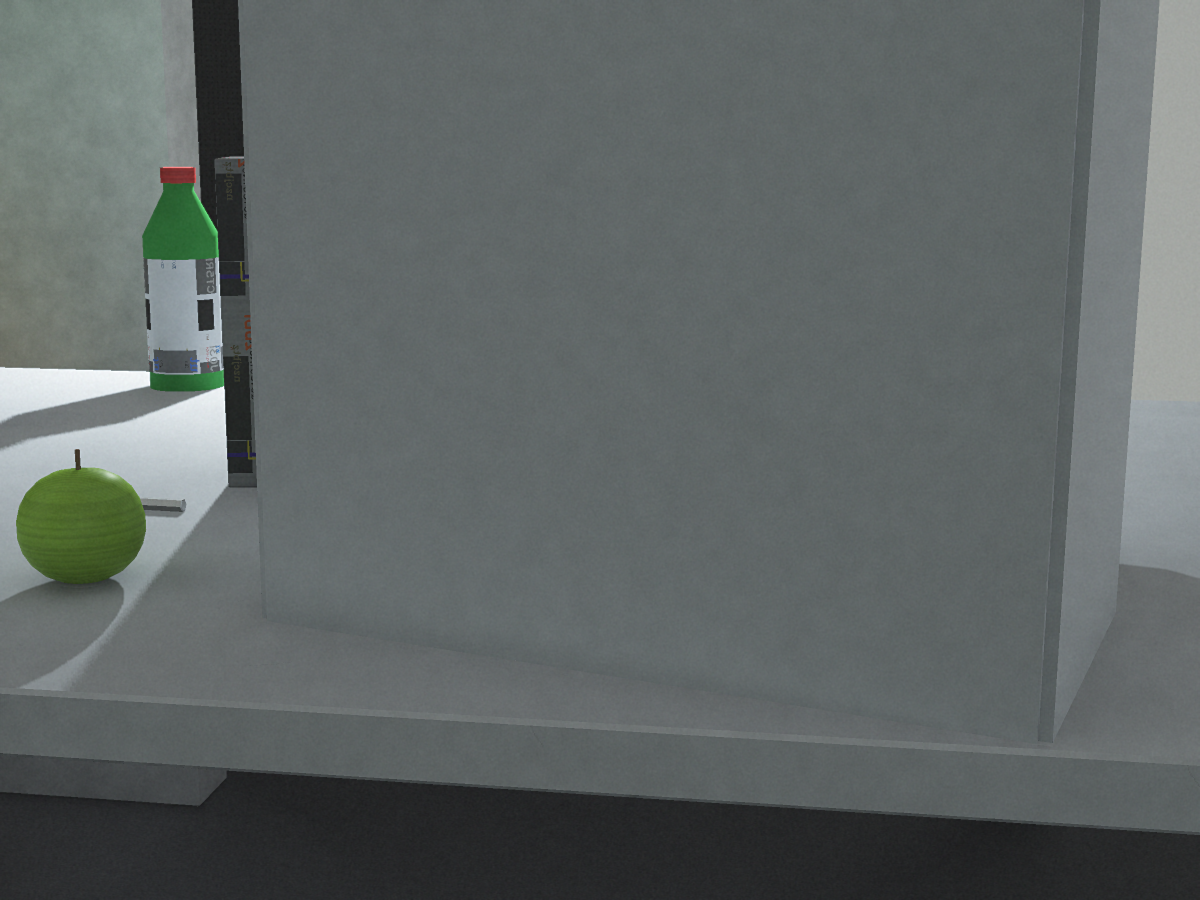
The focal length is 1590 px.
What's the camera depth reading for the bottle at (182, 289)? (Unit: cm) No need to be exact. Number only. 137
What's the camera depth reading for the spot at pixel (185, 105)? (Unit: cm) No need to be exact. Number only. 246
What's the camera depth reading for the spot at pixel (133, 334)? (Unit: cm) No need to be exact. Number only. 247
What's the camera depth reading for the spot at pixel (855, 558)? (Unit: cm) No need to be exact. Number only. 62
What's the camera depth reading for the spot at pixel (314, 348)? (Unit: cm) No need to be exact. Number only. 70
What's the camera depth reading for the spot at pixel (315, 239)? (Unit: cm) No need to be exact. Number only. 69
